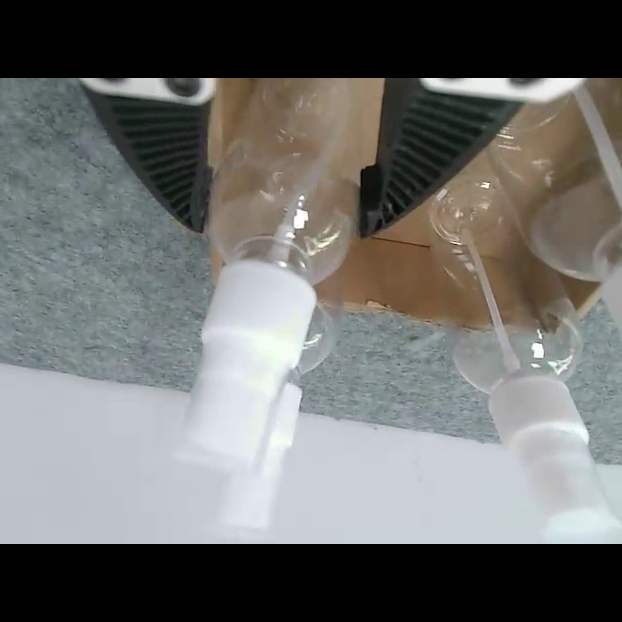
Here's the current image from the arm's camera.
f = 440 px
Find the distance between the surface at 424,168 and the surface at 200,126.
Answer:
4.7 cm.
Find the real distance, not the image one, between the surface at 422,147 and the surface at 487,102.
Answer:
1.5 cm.
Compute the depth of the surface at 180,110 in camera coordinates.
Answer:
8.2 cm.
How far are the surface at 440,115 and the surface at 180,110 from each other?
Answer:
4.8 cm.
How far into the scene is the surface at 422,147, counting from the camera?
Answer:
9.0 cm.
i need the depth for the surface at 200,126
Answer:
8.6 cm.
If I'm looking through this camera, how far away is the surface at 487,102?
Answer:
7.9 cm.
